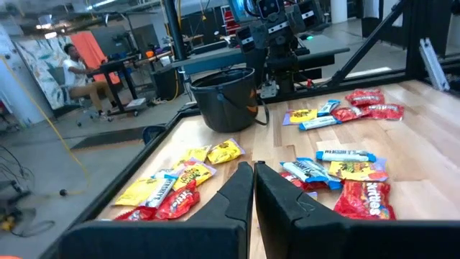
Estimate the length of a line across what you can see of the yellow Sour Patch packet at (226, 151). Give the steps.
True span ~ 7.2 cm
Opposite edges: (210, 160), (238, 145)
Span in pixels = sqrt((238 - 210)**2 + (160 - 145)**2) = 32 px
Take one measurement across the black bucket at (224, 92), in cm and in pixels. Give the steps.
True span ~ 14.6 cm
Opposite edges: (201, 112), (256, 93)
Span in pixels = sqrt((256 - 201)**2 + (112 - 93)**2) = 58 px
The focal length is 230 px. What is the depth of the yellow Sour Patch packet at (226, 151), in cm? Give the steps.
Depth = focal length * true span / span in pixels = 230 * 7.2 / 32 = 51.8 cm
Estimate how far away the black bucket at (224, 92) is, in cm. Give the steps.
Depth = focal length * true span / span in pixels = 230 * 14.6 / 58 = 57.9 cm
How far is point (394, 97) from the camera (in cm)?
58.3
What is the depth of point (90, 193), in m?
2.147
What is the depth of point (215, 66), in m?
1.095
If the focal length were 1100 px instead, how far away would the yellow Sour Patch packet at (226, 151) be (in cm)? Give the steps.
Depth = focal length * true span / span in pixels = 1100 * 7.2 / 32 = 247.5 cm
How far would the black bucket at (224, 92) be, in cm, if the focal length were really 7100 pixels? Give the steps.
Depth = focal length * true span / span in pixels = 7100 * 14.6 / 58 = 1787.2 cm
